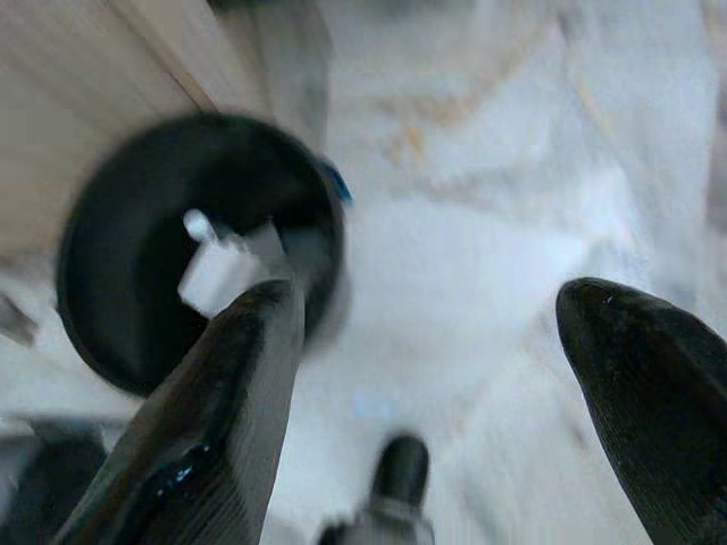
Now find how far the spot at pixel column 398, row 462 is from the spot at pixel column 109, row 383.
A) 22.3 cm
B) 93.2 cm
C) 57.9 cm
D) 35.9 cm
D
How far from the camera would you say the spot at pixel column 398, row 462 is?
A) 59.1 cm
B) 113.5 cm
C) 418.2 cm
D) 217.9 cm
A
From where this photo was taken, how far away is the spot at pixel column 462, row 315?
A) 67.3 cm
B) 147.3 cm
A
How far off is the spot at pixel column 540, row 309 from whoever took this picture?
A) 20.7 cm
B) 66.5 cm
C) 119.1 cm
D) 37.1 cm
B
